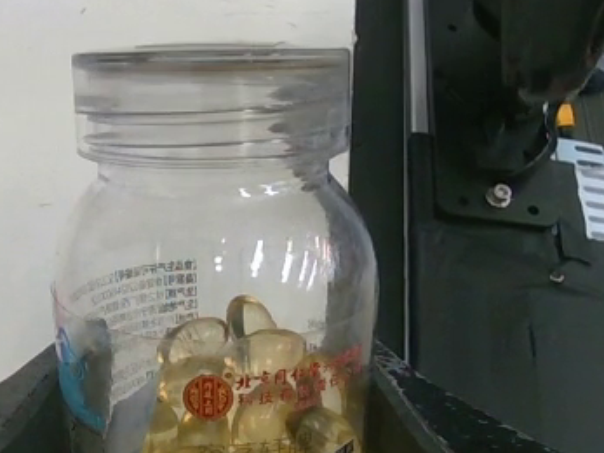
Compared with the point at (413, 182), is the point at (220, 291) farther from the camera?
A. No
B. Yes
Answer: A
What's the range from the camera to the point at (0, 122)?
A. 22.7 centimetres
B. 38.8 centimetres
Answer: B
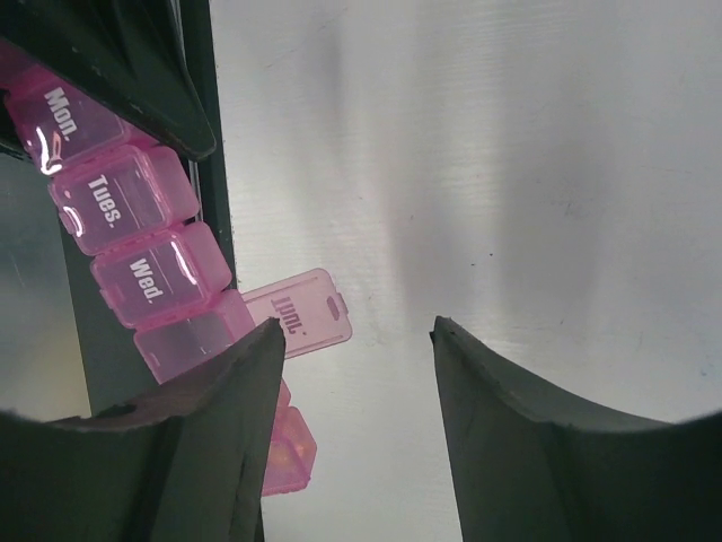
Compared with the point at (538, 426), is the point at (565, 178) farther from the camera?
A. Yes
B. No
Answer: A
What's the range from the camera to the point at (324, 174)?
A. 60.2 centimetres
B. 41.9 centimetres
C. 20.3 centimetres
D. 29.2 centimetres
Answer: D
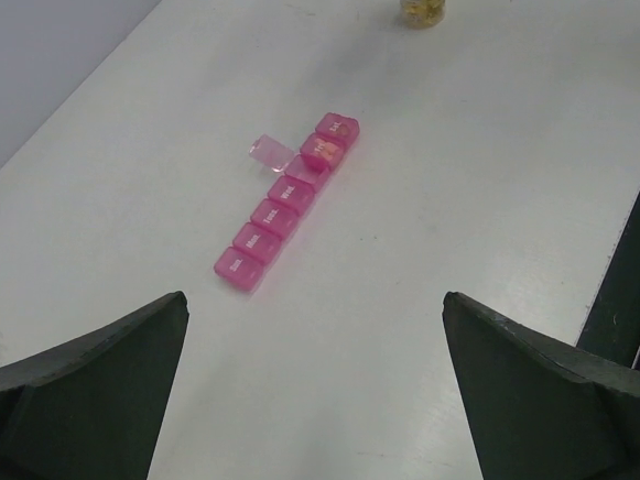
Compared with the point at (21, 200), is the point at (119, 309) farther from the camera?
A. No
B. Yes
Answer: A
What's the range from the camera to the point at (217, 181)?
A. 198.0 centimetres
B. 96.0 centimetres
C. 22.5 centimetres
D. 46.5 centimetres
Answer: D
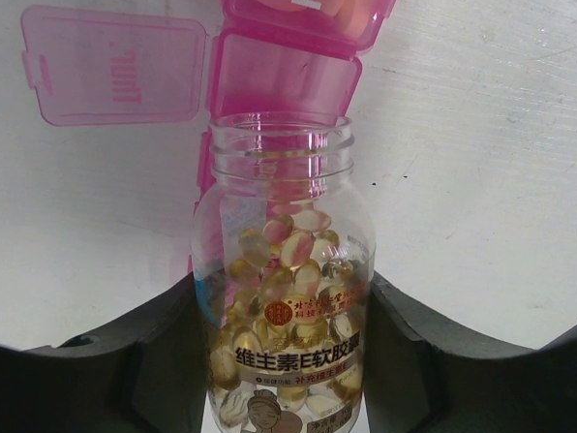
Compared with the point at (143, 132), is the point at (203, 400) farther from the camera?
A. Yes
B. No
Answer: B
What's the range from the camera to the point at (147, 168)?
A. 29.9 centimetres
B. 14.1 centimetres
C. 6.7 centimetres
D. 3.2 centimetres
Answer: B
